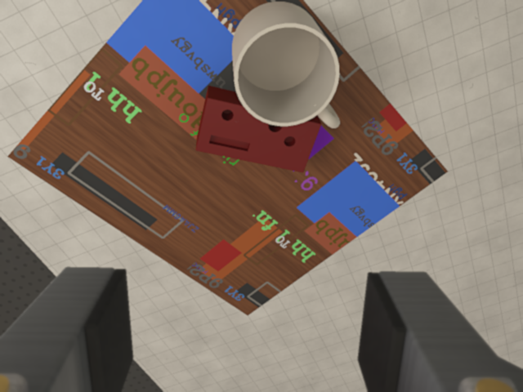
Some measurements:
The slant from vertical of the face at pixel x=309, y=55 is 90°.
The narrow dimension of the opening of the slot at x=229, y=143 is 1 cm.
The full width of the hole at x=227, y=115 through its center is 1 cm.
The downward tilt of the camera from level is 56°.
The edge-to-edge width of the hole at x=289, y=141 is 1 cm.
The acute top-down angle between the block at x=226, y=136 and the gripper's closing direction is 14°.
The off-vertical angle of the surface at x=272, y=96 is 0°.
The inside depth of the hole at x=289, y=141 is 1 cm.
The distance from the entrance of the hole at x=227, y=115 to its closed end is 2 cm.
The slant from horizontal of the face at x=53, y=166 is 0°.
